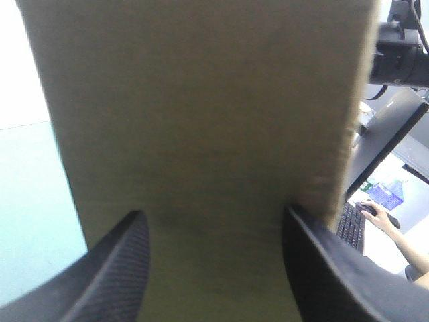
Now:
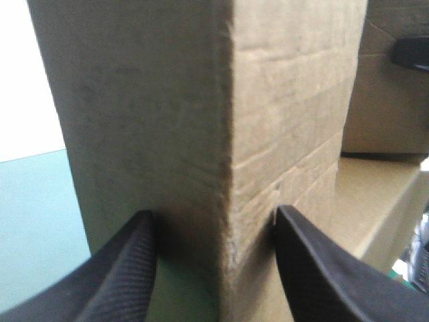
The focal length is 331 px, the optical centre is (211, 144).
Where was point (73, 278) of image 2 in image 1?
on the gripper
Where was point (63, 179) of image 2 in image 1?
out of view
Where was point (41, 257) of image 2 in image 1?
out of view
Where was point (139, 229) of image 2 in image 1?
on the gripper
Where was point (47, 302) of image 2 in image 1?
on the gripper
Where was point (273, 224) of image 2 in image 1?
on the gripper
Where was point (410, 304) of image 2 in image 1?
on the gripper
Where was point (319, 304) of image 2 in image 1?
on the gripper
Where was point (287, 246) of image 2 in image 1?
on the gripper
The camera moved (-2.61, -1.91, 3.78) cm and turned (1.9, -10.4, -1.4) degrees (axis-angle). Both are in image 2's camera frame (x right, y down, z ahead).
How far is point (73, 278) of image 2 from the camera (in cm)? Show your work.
Match in image 1: it moves with the camera, so can't triangulate
Estimated depth: about 7.6 cm
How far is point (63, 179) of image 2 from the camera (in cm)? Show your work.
Match in image 1: out of view, so can't triangulate
Estimated depth: about 55.1 cm
